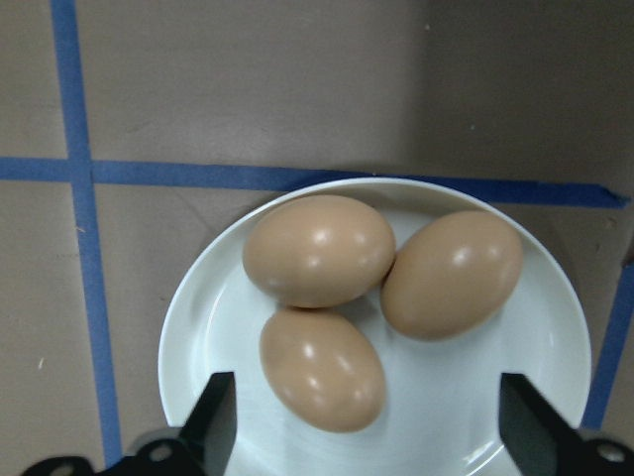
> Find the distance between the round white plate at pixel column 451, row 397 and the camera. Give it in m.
0.211 meters
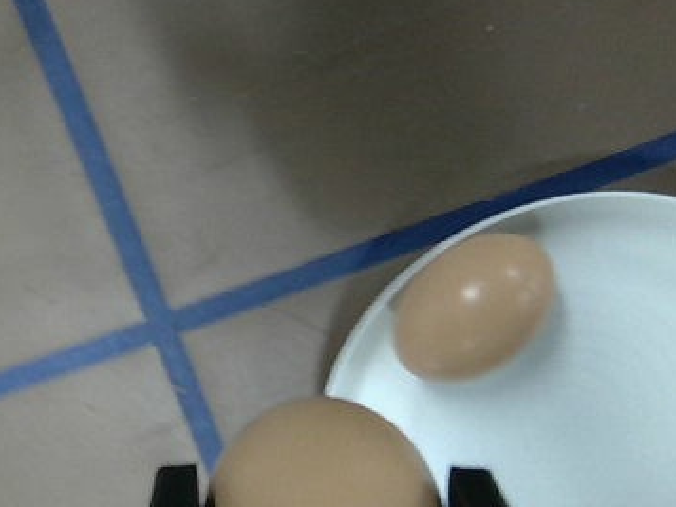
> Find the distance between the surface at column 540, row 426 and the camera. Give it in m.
0.330 meters
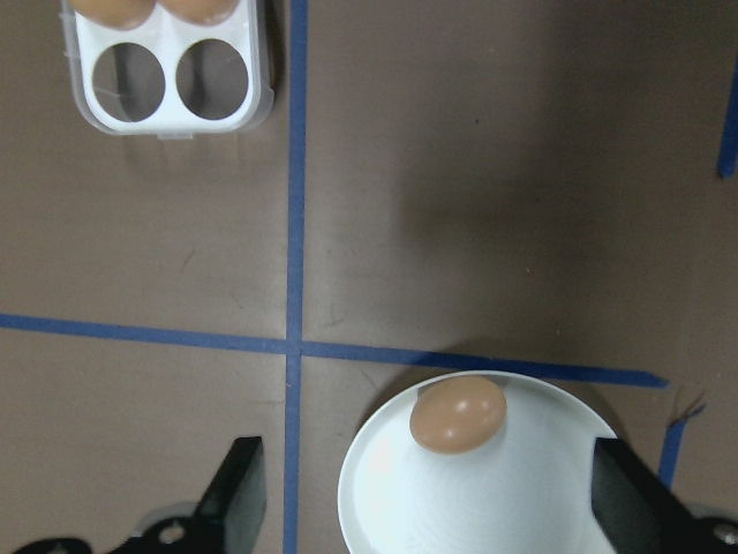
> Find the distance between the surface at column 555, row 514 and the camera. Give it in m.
0.337 meters
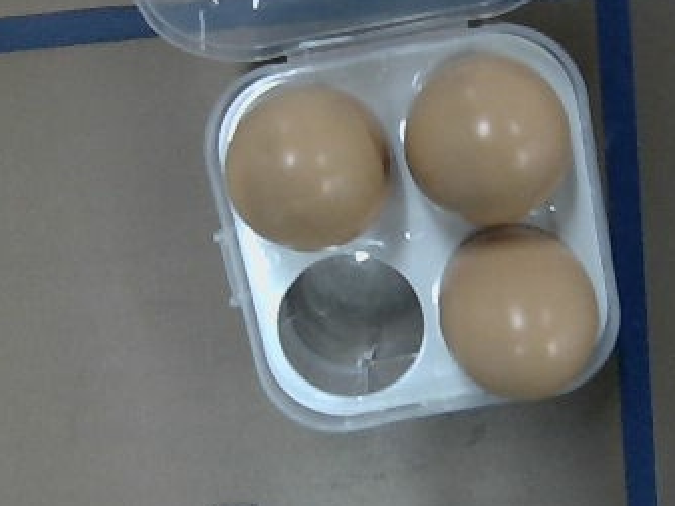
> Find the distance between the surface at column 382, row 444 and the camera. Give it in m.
0.300 meters
